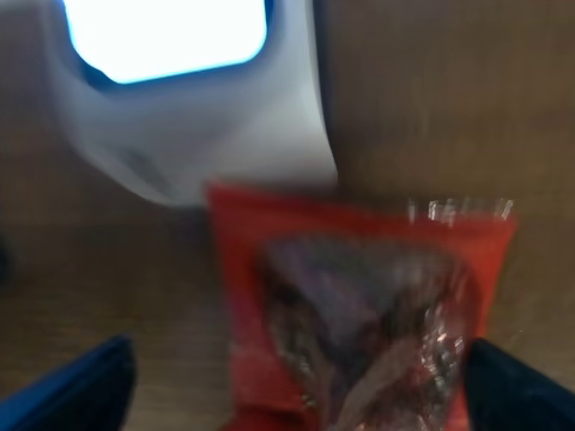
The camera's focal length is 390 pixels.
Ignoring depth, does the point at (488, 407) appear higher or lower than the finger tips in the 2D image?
Lower
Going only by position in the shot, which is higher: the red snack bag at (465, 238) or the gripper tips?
The red snack bag at (465, 238)
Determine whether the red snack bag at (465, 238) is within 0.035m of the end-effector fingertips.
No
